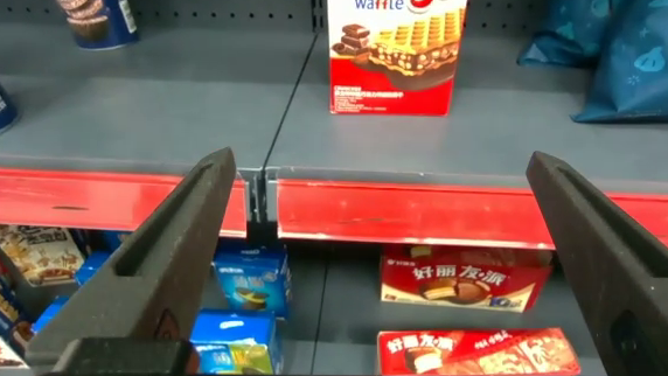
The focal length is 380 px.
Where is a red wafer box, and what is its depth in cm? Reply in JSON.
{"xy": [430, 353], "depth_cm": 49.4}
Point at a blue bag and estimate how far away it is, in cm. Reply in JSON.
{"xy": [663, 76], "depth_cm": 29.8}
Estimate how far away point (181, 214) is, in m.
0.095
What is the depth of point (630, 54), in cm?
31.7
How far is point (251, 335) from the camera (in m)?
0.488
